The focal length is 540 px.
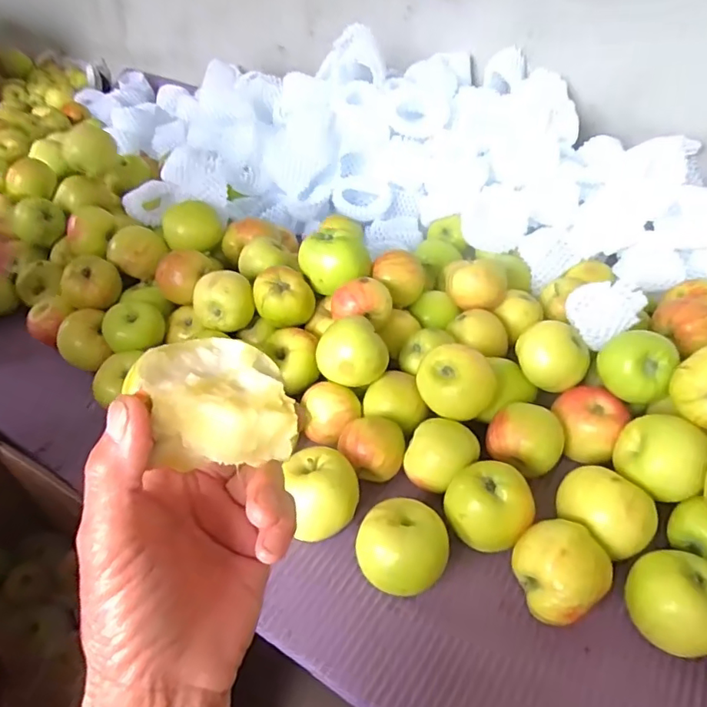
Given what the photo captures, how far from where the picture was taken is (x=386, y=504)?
40.3cm

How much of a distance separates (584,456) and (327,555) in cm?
22.8

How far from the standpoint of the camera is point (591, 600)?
358 mm

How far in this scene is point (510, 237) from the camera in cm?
65.7

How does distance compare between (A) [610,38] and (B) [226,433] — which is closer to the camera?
(B) [226,433]

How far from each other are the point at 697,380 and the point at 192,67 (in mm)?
1265

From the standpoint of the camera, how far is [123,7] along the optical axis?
1.238m

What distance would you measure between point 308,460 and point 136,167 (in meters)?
0.609

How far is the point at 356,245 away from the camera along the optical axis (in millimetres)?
573

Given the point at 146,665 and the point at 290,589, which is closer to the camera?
the point at 146,665

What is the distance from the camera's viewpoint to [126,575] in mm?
190

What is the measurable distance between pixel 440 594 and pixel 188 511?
0.239 metres

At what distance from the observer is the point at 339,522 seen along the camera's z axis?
16.51 inches

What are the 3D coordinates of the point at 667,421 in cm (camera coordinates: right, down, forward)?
(24.0, 5.2, 41.4)

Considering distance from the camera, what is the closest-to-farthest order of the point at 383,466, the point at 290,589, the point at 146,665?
the point at 146,665, the point at 290,589, the point at 383,466

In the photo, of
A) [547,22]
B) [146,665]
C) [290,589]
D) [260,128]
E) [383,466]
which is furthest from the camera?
[547,22]

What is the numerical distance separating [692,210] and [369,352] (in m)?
0.395

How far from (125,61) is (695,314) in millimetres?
1401

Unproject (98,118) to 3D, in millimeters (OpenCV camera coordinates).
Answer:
(-544, -501, 1160)

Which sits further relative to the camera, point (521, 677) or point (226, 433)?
point (521, 677)

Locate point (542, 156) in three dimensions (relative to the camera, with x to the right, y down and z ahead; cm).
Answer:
(24.1, -25.1, 69.1)

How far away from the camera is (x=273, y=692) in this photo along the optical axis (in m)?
0.668

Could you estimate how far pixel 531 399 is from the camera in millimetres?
500
